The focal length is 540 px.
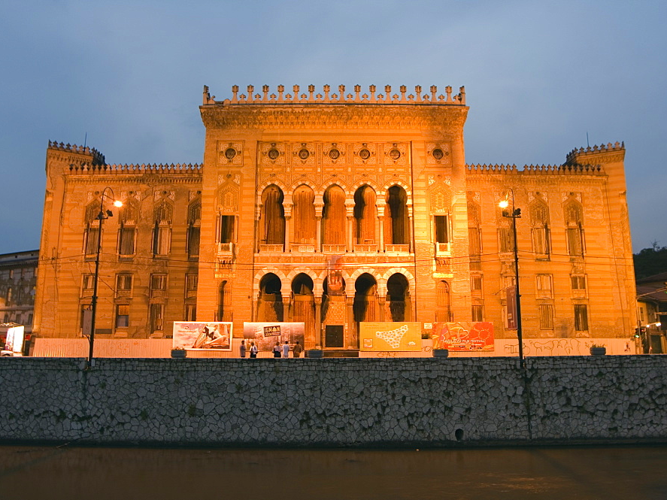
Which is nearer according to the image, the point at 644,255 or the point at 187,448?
the point at 187,448

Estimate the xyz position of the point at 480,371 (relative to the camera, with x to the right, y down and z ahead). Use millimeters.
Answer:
(5319, 4365, 19389)

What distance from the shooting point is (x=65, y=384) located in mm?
19469

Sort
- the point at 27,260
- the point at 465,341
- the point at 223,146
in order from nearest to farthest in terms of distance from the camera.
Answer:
the point at 465,341 → the point at 223,146 → the point at 27,260

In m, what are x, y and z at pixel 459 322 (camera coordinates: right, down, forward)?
(7.13, 4.07, 30.33)

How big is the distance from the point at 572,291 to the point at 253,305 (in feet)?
69.2

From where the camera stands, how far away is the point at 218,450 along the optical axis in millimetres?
18589

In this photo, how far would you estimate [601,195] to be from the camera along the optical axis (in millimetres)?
37195

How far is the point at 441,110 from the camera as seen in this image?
33.5 meters

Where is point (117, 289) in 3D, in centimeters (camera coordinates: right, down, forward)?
(-1443, 266, 3609)

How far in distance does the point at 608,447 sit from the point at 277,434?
454 inches

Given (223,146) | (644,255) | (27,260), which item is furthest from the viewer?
(644,255)

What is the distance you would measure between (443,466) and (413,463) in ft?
3.07

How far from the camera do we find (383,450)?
18.6m

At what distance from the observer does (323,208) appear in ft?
109

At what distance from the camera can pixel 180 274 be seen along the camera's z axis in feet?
118

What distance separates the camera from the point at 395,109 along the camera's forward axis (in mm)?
33319

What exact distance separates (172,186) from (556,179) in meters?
26.6

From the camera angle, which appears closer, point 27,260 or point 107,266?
point 107,266

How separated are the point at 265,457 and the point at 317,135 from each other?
21087 mm

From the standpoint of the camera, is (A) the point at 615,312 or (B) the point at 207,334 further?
(A) the point at 615,312

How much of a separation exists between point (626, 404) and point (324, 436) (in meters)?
10.8

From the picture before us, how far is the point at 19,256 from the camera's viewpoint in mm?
50060
